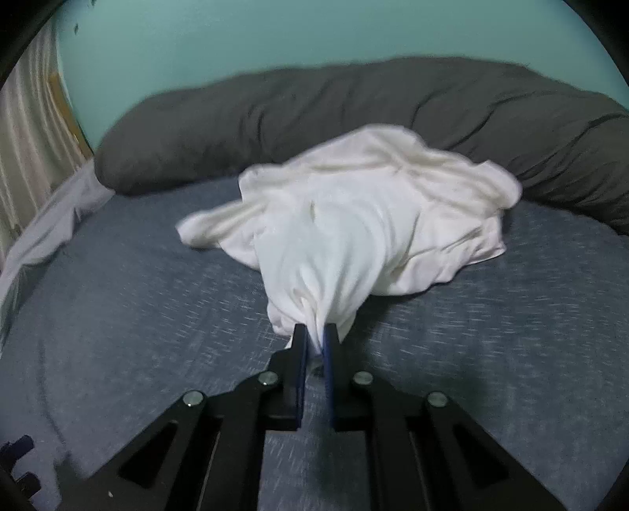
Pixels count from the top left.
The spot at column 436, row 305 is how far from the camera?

Around 19.8 cm.

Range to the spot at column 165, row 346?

Estimated at 21.4 cm.

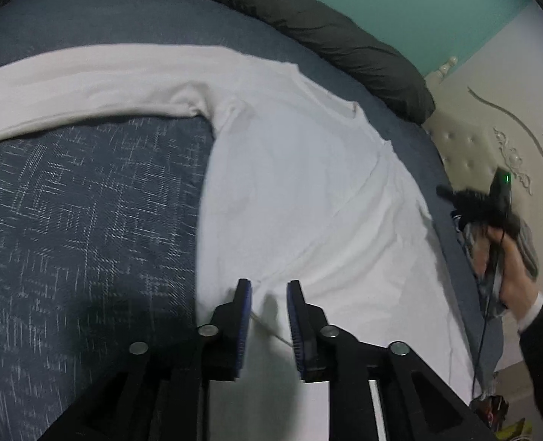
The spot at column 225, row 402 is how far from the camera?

Around 9.9 cm.

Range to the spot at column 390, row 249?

Estimated at 26.9 cm.

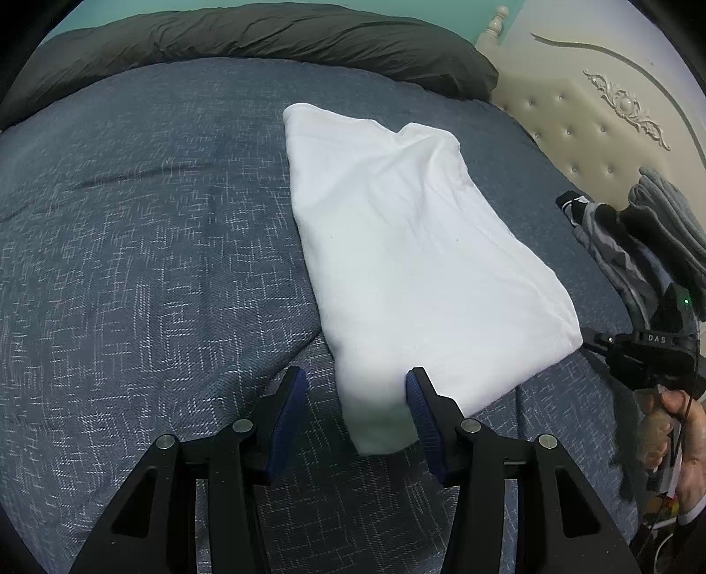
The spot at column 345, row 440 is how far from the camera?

Around 13.2 cm.

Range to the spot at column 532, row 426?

Estimated at 16.2 cm.

